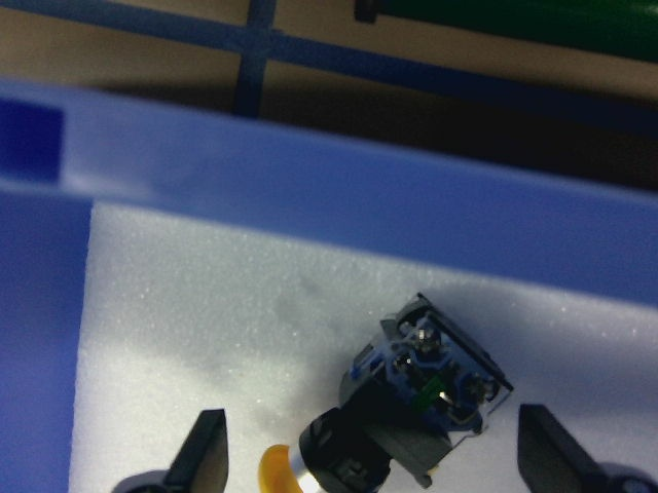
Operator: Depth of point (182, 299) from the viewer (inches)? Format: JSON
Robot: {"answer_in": 6.8}
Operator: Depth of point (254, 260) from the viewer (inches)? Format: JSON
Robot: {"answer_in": 6.6}
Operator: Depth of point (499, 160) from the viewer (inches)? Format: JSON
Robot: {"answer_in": 7.1}
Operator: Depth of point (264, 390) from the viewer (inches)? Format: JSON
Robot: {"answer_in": 6.9}
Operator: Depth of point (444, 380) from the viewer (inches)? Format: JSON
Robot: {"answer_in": 5.4}
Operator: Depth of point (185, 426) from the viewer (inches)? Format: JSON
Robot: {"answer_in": 7.1}
